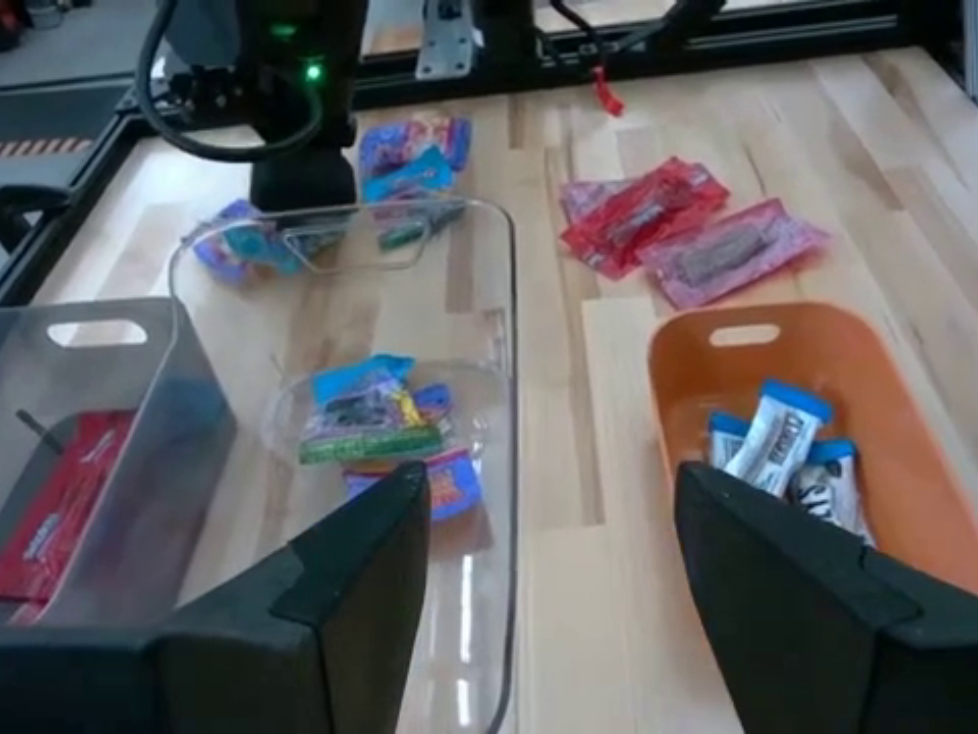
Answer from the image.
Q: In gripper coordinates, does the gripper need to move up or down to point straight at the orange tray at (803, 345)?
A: down
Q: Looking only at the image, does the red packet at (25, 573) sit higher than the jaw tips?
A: no
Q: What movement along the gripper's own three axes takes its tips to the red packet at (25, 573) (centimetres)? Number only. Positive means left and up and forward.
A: 24.5, -15.0, 17.5
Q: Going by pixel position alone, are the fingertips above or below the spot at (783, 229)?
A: below
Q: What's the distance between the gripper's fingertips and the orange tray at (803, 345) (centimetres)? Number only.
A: 26.0
